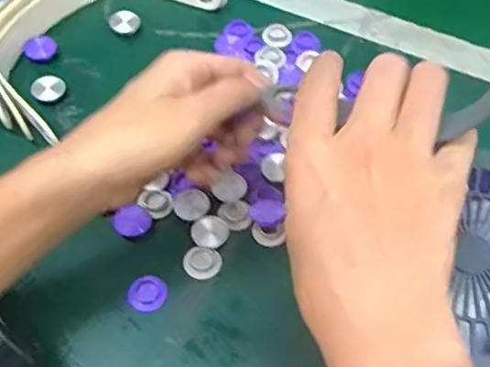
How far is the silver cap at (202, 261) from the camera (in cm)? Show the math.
Edge pixels: (182, 263), (222, 263)
Physical size ≈ 2.8 cm
Apparent size = 222 − 182 = 40 px
Focal length ≈ 560 px
Distance from the camera = focal length × physical size ÷ apparent size = 560 × 2.8 ÷ 40 = 39.2 cm
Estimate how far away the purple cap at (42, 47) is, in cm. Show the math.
Edge pixels: (22, 49), (58, 49)
Physical size ≈ 3.0 cm
Apparent size = 58 − 22 = 36 px
Distance from the camera = focal length × physical size ÷ apparent size = 560 × 3.0 ÷ 36 = 46.7 cm
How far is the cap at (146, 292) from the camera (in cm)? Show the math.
Edge pixels: (125, 294), (168, 294)
Physical size ≈ 2.9 cm
Apparent size = 168 − 125 = 43 px
Distance from the camera = focal length × physical size ÷ apparent size = 560 × 2.9 ÷ 43 = 37.8 cm
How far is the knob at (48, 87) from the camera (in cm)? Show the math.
Edge pixels: (30, 89), (66, 89)
Physical size ≈ 3.0 cm
Apparent size = 66 − 30 = 36 px
Distance from the camera = focal length × physical size ÷ apparent size = 560 × 3.0 ÷ 36 = 46.7 cm
